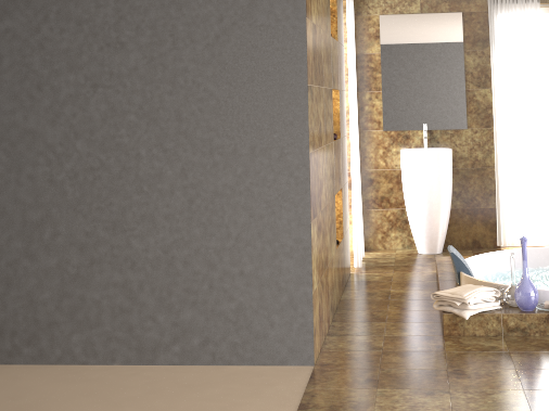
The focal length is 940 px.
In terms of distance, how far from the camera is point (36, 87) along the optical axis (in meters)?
5.18

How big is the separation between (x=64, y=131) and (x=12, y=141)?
297 millimetres

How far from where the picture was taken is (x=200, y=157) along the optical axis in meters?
5.08

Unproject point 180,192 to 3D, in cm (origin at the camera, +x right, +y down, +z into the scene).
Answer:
(-50, -8, 512)

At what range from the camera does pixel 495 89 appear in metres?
8.48

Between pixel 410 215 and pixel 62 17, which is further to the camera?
pixel 410 215

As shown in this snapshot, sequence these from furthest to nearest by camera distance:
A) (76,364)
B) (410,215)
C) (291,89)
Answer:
(410,215) → (76,364) → (291,89)

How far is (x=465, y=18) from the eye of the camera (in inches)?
334

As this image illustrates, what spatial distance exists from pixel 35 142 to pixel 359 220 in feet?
11.1

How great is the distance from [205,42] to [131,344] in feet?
5.30

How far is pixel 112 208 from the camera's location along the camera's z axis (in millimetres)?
5183

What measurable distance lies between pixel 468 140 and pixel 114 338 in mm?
4428

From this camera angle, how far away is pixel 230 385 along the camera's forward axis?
15.8 ft

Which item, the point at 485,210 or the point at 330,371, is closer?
the point at 330,371

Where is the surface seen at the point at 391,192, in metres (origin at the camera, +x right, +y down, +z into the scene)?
(1.07, -0.12, 8.76)

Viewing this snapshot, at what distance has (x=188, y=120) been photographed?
5.07m

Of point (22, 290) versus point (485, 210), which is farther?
point (485, 210)

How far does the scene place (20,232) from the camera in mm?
5270

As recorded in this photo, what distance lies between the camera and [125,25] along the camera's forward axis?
200 inches

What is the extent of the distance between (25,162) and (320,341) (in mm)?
1872

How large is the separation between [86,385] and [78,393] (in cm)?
12

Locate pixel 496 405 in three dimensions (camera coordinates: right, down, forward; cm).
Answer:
(97, 85, 438)

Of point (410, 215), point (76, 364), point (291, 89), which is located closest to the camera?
point (291, 89)
